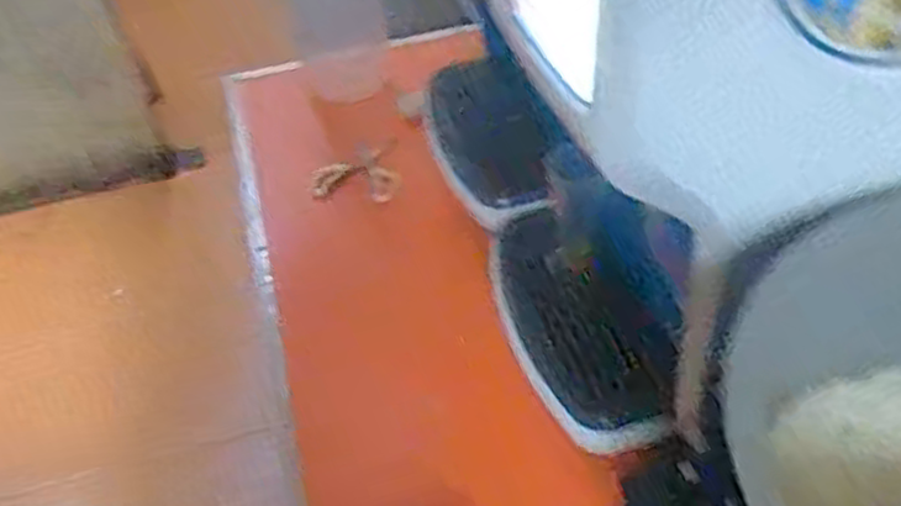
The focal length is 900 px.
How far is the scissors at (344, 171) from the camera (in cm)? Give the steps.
Opposite edges: (311, 178), (399, 177)
Actual span parallel to the image plane: about 10.6 cm
Span in pixels = sqrt((399 - 311)^2 + (178 - 177)^2) = 88 px
Depth = focal length * actual span / span in pixels = 900 * 10.6 / 88 = 108.4 cm
